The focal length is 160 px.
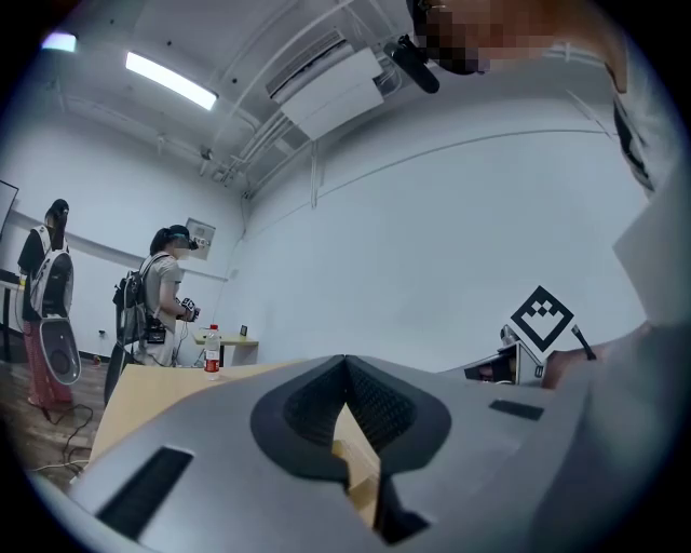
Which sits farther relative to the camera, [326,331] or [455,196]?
[326,331]

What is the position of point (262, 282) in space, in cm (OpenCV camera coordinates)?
(-97.5, 8.6, 178.7)

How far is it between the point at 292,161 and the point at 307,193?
942 millimetres

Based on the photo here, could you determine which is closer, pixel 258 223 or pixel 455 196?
pixel 455 196

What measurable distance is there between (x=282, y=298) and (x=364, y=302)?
0.882 meters

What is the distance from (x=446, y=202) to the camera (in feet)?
2.694

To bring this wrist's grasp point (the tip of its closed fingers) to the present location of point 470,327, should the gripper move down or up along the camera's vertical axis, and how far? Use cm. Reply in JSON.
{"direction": "down", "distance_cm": 19.0}

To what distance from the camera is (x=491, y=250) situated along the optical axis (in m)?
0.641

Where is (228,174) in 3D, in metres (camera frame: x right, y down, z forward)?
(-2.004, -1.718, 2.155)

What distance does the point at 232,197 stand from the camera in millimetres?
2489

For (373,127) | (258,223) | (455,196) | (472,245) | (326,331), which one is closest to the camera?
(472,245)

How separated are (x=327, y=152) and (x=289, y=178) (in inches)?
26.93

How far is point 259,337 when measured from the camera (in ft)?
5.199

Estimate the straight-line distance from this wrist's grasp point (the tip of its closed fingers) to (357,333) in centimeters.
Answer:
90.0

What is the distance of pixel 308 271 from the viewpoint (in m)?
1.355

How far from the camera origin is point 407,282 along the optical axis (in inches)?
33.91

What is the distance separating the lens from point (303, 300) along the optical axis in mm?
1302

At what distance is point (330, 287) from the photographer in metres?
1.169

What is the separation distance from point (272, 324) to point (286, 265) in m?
0.608

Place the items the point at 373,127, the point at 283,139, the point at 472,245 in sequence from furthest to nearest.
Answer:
the point at 283,139 > the point at 373,127 > the point at 472,245

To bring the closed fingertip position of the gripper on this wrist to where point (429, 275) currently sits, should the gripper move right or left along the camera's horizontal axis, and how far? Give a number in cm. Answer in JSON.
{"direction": "right", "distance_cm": 42.7}

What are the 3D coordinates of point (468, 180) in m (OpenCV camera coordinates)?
(0.731, -0.567, 0.763)

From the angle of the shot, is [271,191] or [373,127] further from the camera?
[271,191]

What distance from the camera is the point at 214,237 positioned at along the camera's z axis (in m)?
2.250

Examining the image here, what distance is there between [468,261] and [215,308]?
321.8 cm

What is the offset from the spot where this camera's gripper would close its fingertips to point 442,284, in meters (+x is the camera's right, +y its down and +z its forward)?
(0.476, -0.005, 0.642)

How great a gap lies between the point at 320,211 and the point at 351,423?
5.029ft
